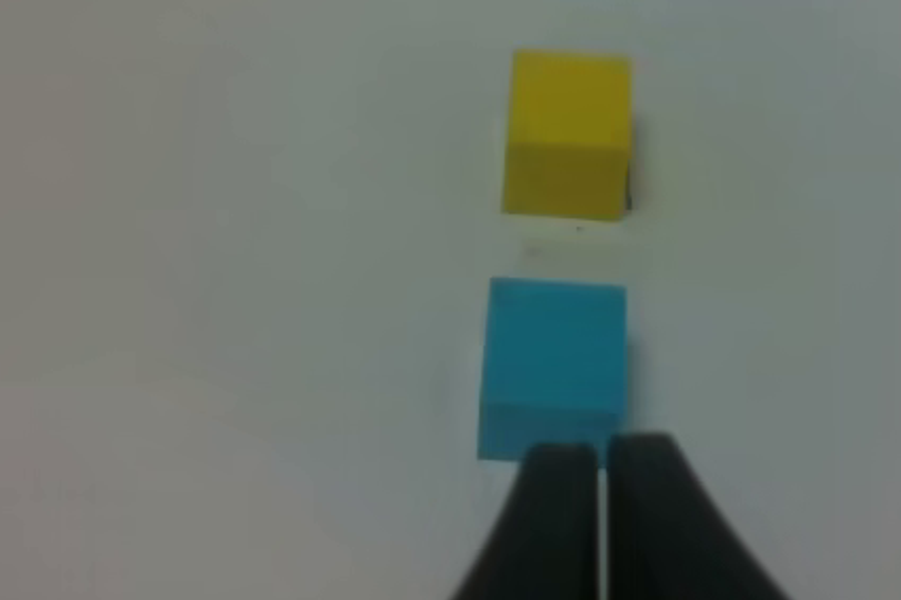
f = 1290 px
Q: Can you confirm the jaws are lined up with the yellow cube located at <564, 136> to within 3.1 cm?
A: No.
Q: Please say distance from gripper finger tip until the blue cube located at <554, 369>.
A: Around 23.6 cm.
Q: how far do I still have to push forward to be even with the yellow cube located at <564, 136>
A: Around 27.7 cm.
